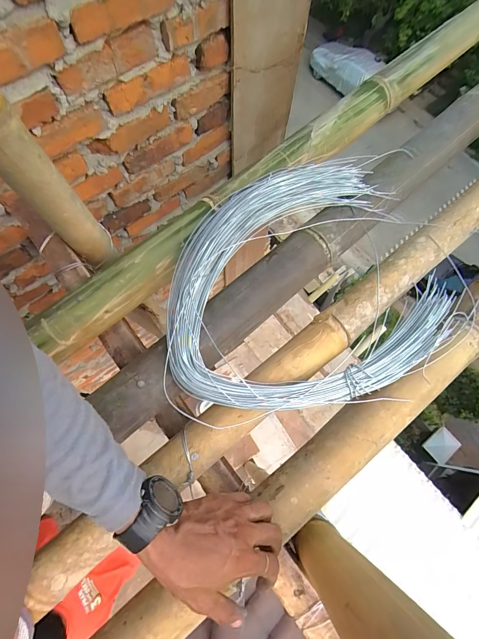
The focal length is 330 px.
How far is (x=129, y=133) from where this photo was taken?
0.771 m

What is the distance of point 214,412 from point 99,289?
9.27 inches

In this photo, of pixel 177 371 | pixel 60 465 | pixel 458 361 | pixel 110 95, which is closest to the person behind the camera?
pixel 60 465

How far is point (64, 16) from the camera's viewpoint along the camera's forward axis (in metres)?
0.523

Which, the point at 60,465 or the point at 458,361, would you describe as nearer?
the point at 60,465

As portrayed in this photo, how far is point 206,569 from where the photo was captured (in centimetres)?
30.3

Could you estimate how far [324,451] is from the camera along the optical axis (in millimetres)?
414

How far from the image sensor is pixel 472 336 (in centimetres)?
46.2

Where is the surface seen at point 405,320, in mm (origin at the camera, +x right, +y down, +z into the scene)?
(233, 2, 466)

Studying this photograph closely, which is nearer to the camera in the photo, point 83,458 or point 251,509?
point 83,458

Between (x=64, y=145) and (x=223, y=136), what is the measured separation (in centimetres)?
46.4

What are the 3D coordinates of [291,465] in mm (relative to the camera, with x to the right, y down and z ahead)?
(66, 186, 419)

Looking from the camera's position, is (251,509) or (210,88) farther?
(210,88)

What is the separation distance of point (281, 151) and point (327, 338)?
0.320 meters

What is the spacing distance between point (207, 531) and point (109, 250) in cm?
49.1

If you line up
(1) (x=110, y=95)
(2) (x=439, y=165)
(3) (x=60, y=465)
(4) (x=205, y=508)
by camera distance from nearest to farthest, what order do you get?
(3) (x=60, y=465), (4) (x=205, y=508), (2) (x=439, y=165), (1) (x=110, y=95)

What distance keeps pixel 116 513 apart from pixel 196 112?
0.888 m

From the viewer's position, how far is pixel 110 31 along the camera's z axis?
23.18 inches

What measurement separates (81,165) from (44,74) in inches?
7.39

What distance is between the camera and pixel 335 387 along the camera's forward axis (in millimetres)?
429

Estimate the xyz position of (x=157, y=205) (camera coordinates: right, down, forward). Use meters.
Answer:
(-0.251, -0.352, 1.017)

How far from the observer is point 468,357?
45.7 centimetres

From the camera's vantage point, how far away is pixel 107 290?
0.467 metres
